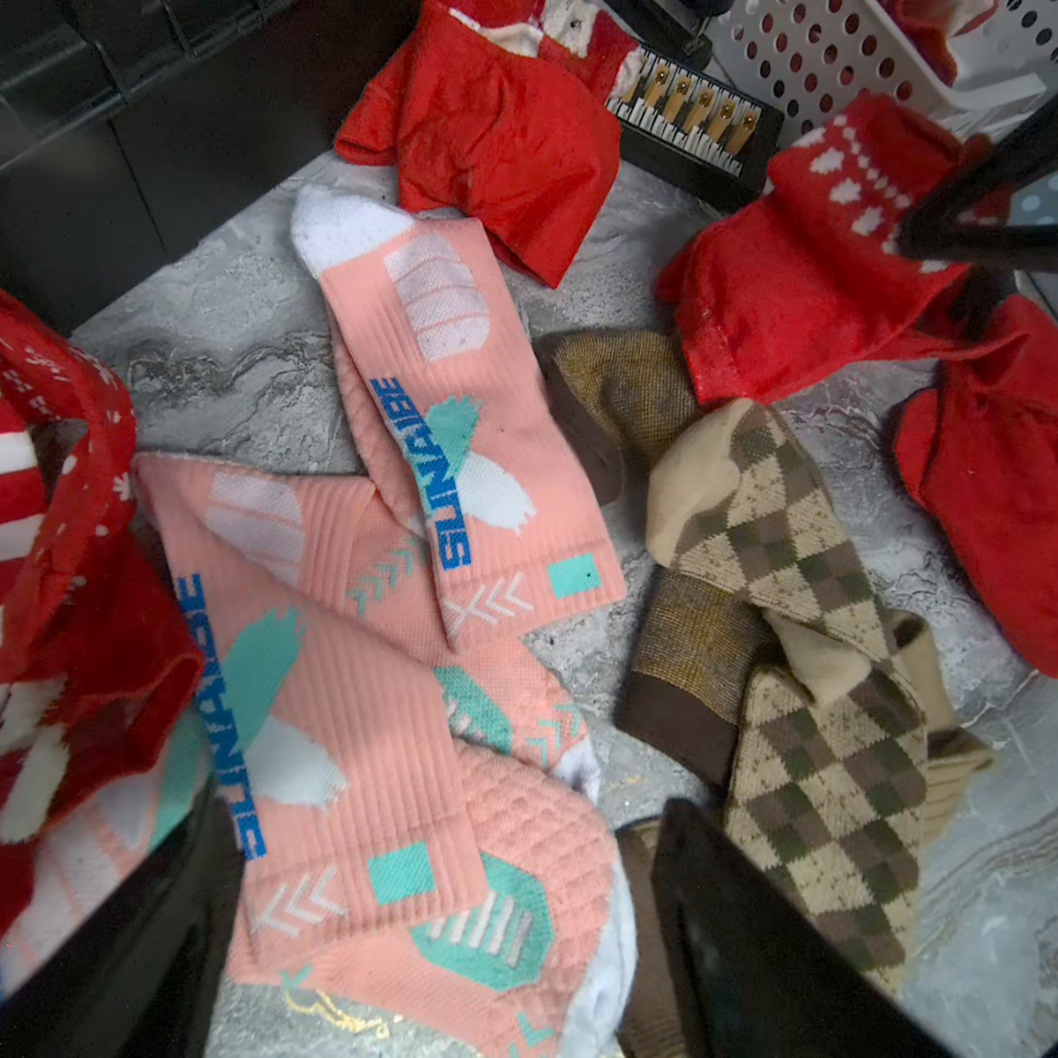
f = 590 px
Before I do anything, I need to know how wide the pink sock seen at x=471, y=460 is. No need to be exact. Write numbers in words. Ninety millimetres
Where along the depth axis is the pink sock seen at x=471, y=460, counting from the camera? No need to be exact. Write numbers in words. Two hundred thirty-nine millimetres
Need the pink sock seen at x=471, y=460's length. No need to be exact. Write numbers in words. One hundred ninety-one millimetres
